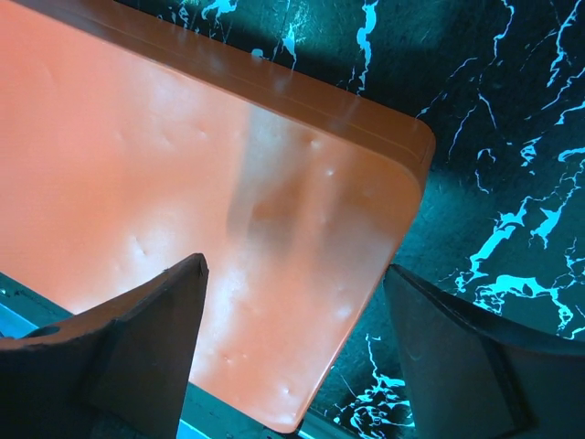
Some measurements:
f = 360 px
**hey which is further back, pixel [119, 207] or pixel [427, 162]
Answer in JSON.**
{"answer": "pixel [119, 207]"}

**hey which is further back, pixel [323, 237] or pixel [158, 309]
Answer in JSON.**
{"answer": "pixel [323, 237]"}

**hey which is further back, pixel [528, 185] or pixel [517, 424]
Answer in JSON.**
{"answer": "pixel [528, 185]"}

